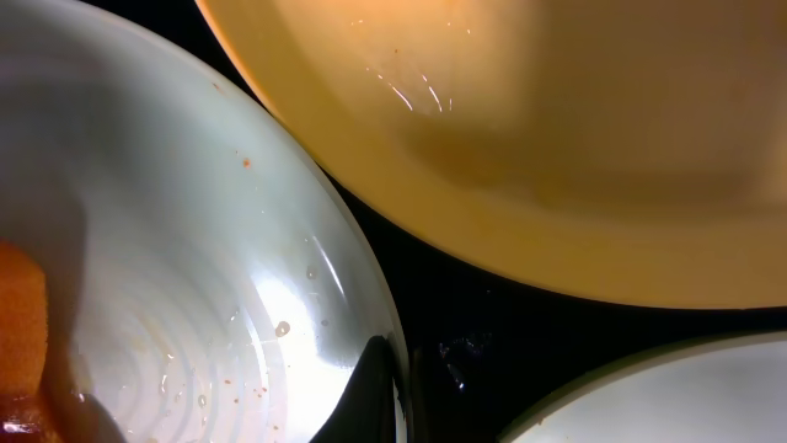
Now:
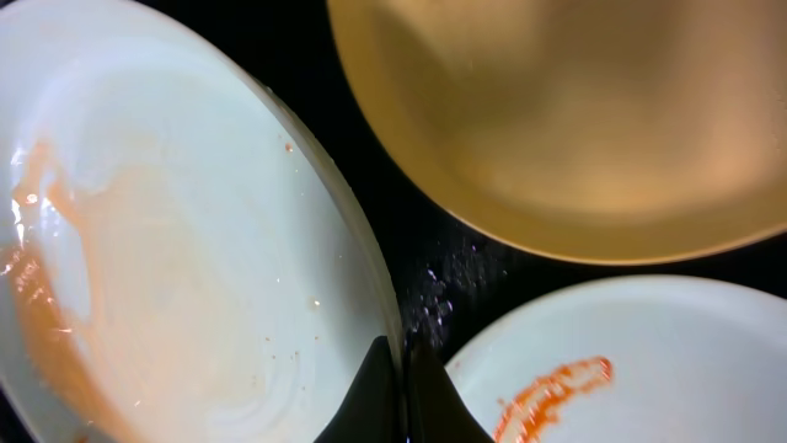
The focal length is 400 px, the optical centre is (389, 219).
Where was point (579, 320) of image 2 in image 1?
[638, 416]
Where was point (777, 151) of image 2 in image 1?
out of view
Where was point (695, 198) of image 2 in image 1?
out of view
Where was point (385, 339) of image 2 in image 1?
on the gripper
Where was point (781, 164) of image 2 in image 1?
out of view
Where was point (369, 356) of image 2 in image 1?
on the gripper
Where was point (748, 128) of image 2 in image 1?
out of view
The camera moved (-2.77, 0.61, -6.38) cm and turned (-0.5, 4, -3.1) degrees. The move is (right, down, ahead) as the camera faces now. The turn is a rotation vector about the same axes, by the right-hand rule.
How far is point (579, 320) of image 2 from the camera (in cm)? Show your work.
Same point in image 1: (638, 416)
Lens distortion: small
Without the rotation = (638, 416) rotated by (0.5, -4, 3.1) degrees = (590, 416)
Disparity in y = 416 − 320 = 96 px
Pixels from centre = 416 − 219 = 197 px
Depth = (focal length × move down − pixels from centre × move ahead) ÷ disparity = (400 × 0.61 − 197 × (-6.38)) ÷ 96 = (244 − (-1256.86)) ÷ 96 = 1500.86 ÷ 96 = 15.6 cm
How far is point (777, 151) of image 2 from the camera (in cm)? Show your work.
Same point in image 1: out of view, so can't triangulate
Estimated depth ≈ 12.9 cm
